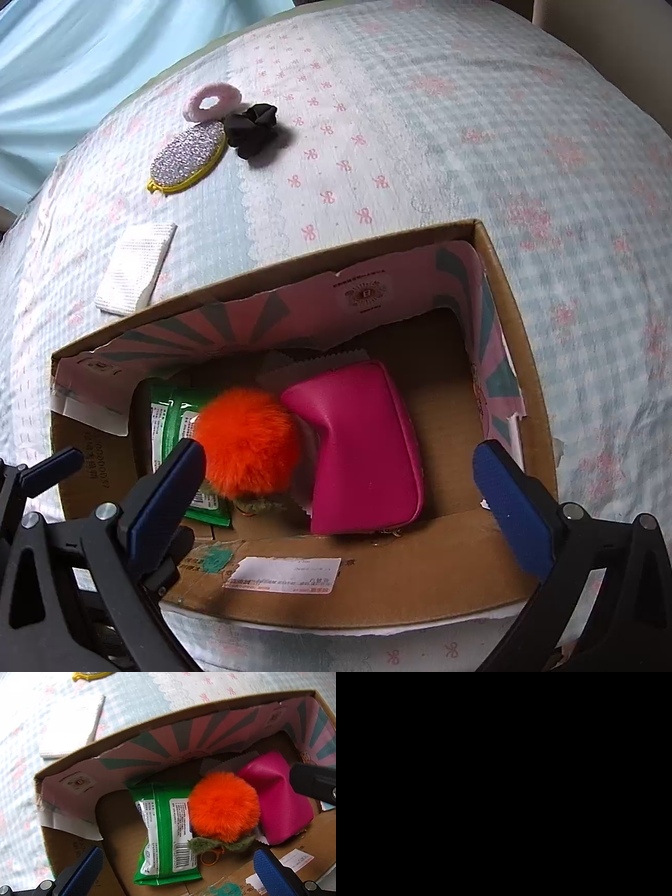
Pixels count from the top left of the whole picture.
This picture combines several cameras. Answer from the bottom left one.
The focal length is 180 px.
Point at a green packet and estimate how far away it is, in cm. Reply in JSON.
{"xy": [164, 839], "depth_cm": 16.9}
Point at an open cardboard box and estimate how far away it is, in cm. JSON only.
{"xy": [68, 851], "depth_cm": 13.3}
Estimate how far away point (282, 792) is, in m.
0.16
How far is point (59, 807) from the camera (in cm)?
14.1
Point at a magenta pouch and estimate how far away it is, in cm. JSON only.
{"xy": [284, 804], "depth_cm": 16.3}
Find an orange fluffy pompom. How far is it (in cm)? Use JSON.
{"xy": [224, 809], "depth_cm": 15.6}
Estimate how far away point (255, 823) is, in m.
0.16
